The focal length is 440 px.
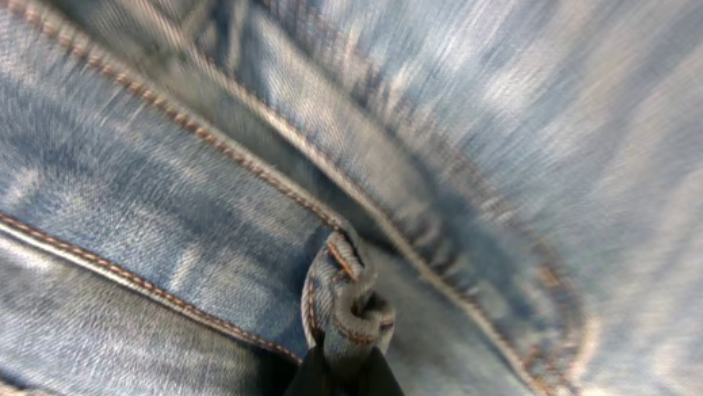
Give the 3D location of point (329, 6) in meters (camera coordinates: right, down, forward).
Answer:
(-0.006, -0.050, 0.116)

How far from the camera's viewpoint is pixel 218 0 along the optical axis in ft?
0.366

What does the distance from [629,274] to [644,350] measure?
29mm

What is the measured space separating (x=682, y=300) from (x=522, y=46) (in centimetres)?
10.5

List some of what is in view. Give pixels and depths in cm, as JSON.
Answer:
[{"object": "jeans", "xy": [484, 144], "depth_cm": 13.0}]

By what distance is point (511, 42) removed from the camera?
0.125 meters

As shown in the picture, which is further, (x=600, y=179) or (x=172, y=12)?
(x=600, y=179)

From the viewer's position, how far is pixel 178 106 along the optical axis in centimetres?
11.6

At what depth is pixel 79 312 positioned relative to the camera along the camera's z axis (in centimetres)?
12.4

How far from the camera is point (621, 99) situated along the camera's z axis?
0.133 m

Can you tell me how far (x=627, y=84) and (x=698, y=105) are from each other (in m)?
0.025

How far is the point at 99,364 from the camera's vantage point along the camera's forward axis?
0.414 feet

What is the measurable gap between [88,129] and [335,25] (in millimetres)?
70

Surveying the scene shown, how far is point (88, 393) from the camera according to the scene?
0.129 metres

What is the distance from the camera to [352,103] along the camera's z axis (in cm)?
12.2

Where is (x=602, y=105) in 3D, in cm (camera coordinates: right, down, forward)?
(7.5, -2.8, 13.2)
